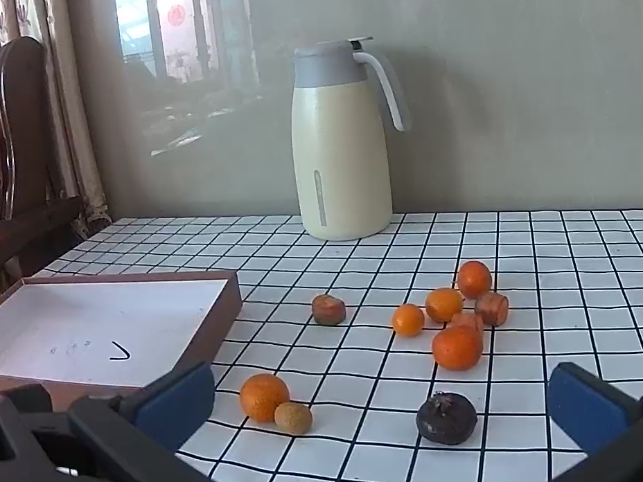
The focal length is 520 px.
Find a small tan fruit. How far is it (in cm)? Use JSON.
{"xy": [293, 417], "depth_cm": 36.9}
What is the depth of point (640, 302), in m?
0.491
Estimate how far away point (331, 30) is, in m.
0.754
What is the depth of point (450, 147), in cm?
78.2
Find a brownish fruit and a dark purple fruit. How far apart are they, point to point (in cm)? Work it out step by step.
Brownish fruit: pixel (328, 309), depth ≈ 51.7 cm
Dark purple fruit: pixel (445, 417), depth ≈ 34.7 cm
Difference across the image ≈ 11.4 cm
Depth difference = 51.7 − 34.7 = 17.0 cm
Distance = √(difference across the image² + depth difference²) = √(11.4² + 17.0²) = 20.5 cm
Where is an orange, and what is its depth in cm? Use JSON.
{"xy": [264, 397], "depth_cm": 38.3}
